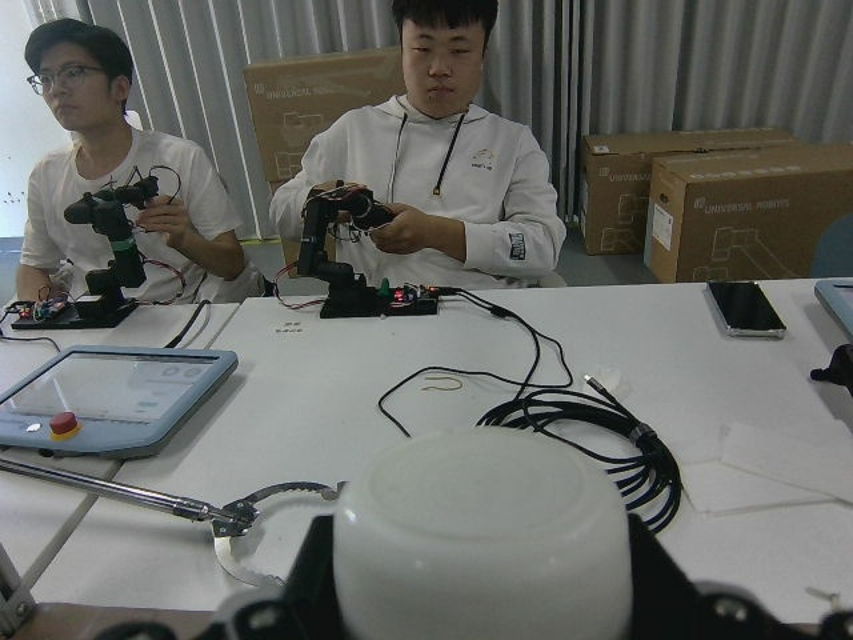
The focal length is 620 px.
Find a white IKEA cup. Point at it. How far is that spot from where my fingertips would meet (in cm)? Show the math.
Where the fingertips would meet: at (475, 548), depth ≈ 16.0 cm
White IKEA cup: at (487, 532), depth ≈ 11.2 cm
Ahead = object depth - fingertip depth = 11.2 - 16.0 = -4.8 cm
Right of the fingertips ≈ -0.1 cm
Down from the fingertips ≈ -2.1 cm
Total distance = √(ahead² + right² + down²) = √((-4.8)² + (-0.1)² + (-2.1)²) = 5.2 cm
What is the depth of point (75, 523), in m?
0.661
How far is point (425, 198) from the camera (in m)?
1.304
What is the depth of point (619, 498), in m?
0.128
